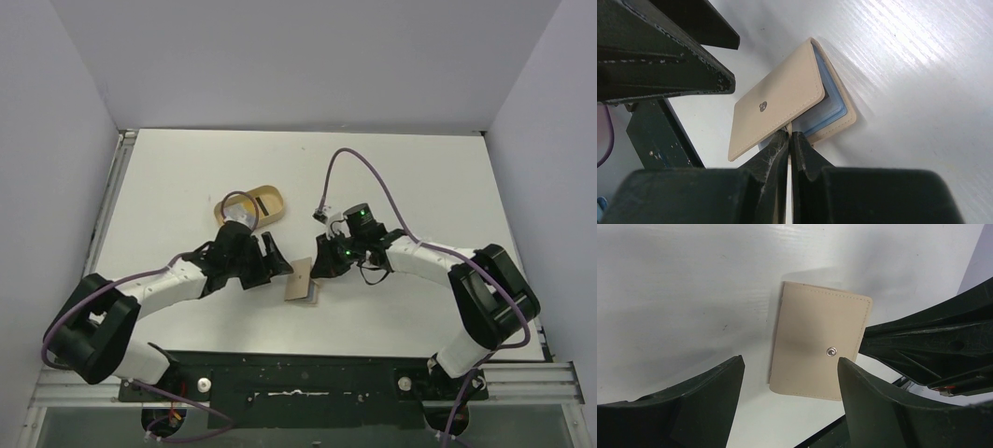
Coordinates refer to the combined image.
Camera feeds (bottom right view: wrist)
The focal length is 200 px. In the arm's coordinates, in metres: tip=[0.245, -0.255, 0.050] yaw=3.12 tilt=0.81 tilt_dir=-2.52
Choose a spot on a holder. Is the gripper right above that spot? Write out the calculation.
Holder: pixel (820, 341)
Going straight down, the gripper lands at: (760, 340)
Gap right in the picture ≈ 0.042 m
Gap up in the picture ≈ -0.001 m
Picture right, in the arm's axes = (cos(yaw), sin(yaw)) = (cos(3.12), sin(3.12)) = (-1.000, 0.022)
Picture up, in the arm's axes = (-sin(yaw), cos(yaw)) = (-0.022, -1.000)
Move = gap right × picture right + gap up × picture up = 0.042 × (-1.000, 0.022) + (-0.001) × (-0.022, -1.000) = (-0.042, 0.002) m
New position = tip + move = (0.245, -0.255) + (-0.042, 0.002) = (0.203, -0.253) m
Distance to move = √((-0.042)² + 0.002²) = 0.042 m
Lined up (within 0.02 m)? 0.042 ≥ 0.02, so no
